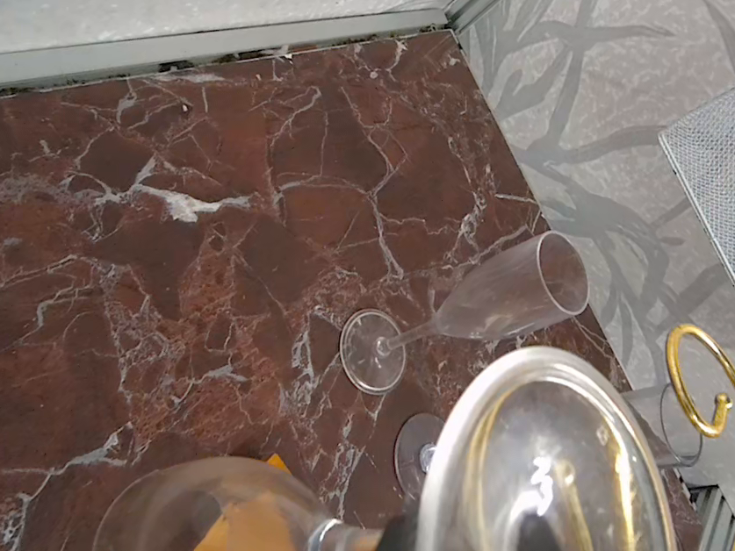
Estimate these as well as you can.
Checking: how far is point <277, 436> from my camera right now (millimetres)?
461 mm

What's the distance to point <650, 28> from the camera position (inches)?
25.2 in

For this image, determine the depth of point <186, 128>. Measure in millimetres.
489 mm

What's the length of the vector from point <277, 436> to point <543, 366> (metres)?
0.362 m

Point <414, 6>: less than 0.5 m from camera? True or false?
False

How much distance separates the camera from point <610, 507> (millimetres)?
131 mm

